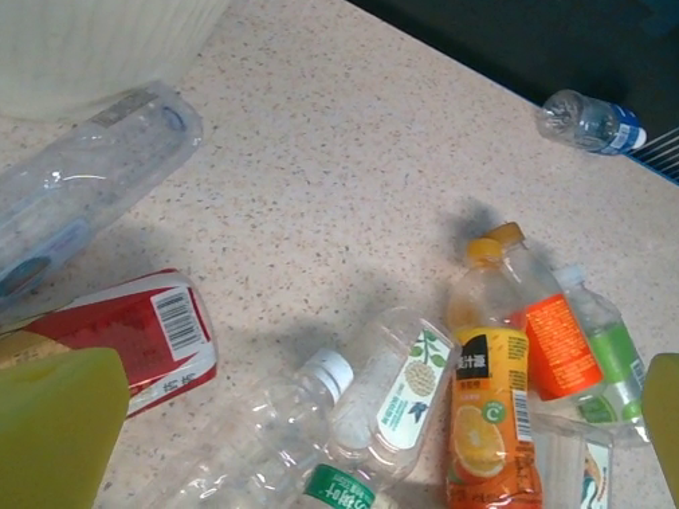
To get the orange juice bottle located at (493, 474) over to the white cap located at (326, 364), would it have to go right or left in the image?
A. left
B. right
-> A.
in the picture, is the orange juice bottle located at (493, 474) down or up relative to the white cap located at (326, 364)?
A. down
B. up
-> A.
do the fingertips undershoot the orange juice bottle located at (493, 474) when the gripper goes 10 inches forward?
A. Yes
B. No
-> B.
